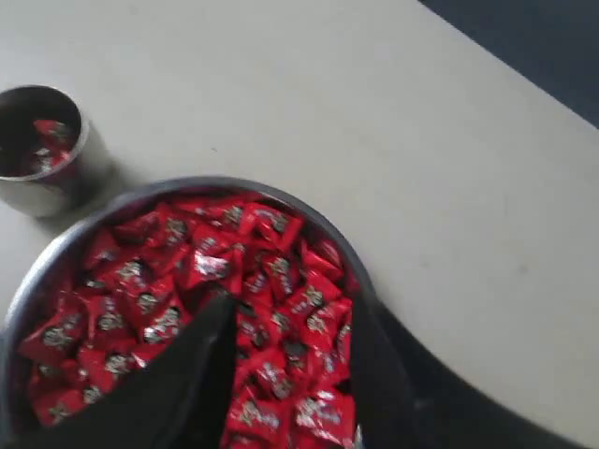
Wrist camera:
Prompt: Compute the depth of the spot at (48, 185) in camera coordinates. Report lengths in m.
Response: Close to 0.275 metres.

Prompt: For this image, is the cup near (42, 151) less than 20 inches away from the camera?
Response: yes

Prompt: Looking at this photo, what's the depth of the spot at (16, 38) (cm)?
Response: Depth: 37.5 centimetres.

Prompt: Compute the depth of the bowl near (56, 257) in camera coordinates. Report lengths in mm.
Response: 289 millimetres, roughly.

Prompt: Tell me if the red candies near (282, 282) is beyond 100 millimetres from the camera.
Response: yes

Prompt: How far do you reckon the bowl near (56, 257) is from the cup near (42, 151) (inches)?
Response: Just about 2.9 inches.

